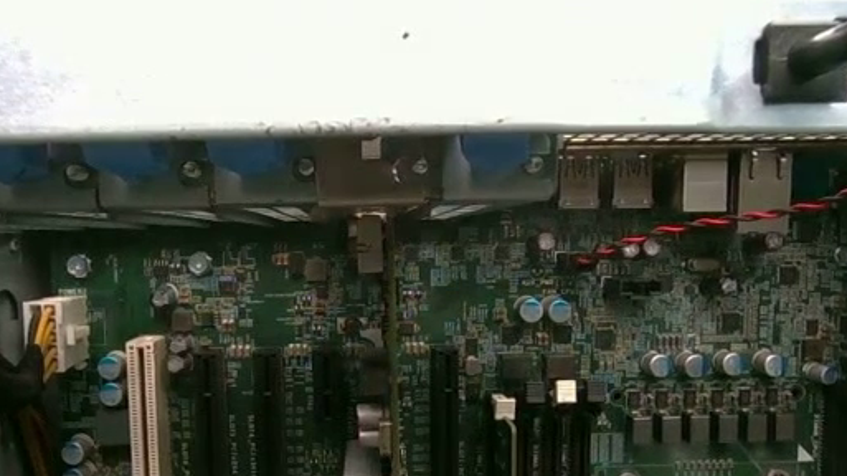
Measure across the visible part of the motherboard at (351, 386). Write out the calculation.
Actual size ~ 27.4 cm
Edge pixels: (61, 379), (824, 399)
Size in pixels = sqrt((824 - 61)**2 + (399 - 379)**2) = 763 px
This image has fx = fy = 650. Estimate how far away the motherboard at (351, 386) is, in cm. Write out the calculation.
Depth = focal length * actual size / size in pixels = 650 * 27.4 / 763 = 23.3 cm
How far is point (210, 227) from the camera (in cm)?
22.4
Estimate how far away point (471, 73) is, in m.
0.076
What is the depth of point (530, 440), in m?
0.229
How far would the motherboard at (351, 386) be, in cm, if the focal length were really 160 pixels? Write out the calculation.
Depth = focal length * actual size / size in pixels = 160 * 27.4 / 763 = 5.7 cm
